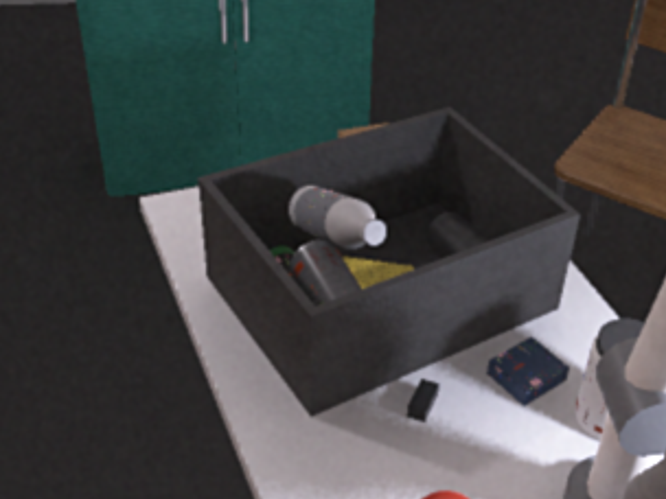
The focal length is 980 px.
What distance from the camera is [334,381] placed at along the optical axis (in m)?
1.188

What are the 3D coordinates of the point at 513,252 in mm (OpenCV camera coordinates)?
(230, 4, 1227)

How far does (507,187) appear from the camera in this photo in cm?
136.4

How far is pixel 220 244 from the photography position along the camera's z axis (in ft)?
4.274

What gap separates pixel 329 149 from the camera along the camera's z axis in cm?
136.7

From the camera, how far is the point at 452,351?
1.283 m

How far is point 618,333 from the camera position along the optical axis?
1125 millimetres

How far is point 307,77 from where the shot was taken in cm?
295.1

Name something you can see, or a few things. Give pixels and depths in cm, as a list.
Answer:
- bottle (336, 217): 120.6 cm
- box (526, 370): 123.1 cm

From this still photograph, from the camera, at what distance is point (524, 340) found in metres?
1.274
